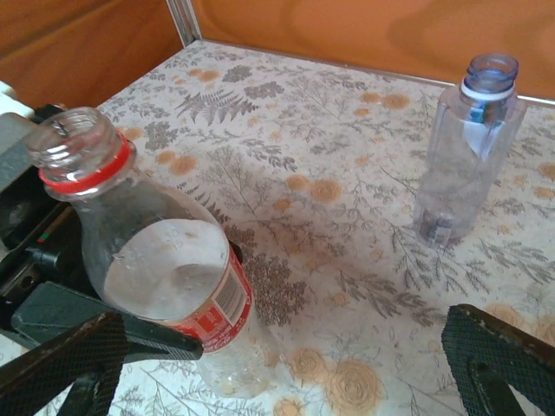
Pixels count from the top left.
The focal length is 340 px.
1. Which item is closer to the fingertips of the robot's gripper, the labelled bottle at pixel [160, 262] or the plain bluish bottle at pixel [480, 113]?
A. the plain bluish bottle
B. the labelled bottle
B
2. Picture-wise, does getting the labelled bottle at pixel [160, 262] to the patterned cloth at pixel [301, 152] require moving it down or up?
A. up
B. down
A
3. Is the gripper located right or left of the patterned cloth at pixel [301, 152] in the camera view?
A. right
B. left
B
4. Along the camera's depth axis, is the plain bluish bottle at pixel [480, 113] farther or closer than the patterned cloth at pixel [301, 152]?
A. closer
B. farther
A
